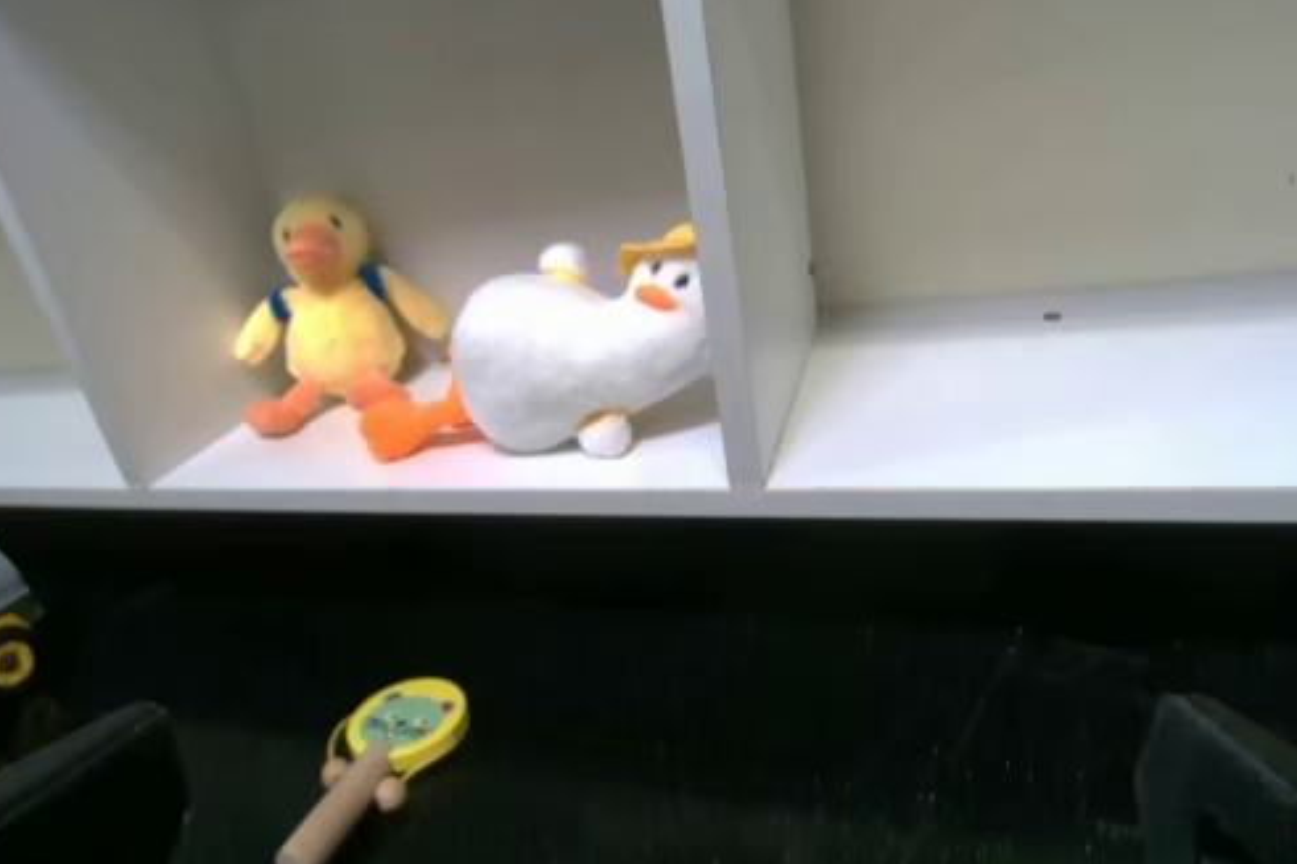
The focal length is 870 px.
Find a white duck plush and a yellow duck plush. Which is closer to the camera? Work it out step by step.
White duck plush: at (574, 358), depth: about 34.7 cm
Yellow duck plush: at (344, 347), depth: about 47.1 cm
Compare the depths: 34.7 < 47.1
Answer: white duck plush
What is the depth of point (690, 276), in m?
0.339
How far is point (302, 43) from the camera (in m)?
0.470
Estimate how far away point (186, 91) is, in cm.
46.3
